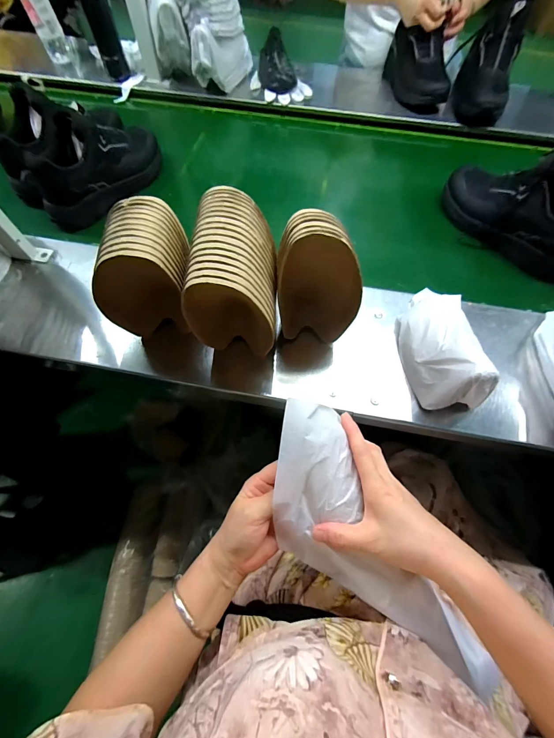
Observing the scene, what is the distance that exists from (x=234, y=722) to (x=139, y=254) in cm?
38.3

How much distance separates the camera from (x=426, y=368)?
42.1cm

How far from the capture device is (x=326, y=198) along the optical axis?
0.668 meters

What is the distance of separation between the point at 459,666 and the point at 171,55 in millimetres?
1207

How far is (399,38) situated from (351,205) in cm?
50.9

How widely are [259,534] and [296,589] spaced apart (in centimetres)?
12.9

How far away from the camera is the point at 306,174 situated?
0.701 meters

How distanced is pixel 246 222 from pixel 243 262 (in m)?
0.059

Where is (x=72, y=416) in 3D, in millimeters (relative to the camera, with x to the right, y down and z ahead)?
(-756, 177, 1121)

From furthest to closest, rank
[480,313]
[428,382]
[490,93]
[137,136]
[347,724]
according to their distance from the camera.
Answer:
[490,93], [137,136], [480,313], [428,382], [347,724]

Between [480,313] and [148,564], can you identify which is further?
[148,564]

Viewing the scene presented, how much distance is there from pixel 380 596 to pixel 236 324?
1.199 ft

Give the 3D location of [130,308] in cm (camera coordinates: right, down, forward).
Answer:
(-20.0, -8.3, 41.4)

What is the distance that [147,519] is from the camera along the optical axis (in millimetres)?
839

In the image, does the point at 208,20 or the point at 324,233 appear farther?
the point at 208,20

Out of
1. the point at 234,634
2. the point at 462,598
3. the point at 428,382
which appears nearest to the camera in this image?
the point at 462,598

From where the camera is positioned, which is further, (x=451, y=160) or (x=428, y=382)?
(x=451, y=160)

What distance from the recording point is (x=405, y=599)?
11.19 inches

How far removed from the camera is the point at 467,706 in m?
0.241

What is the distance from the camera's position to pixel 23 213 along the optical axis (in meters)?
0.620

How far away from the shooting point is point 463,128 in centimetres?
74.4

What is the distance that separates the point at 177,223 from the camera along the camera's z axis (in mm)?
366

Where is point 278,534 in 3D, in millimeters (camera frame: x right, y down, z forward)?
(1, 175, 320)
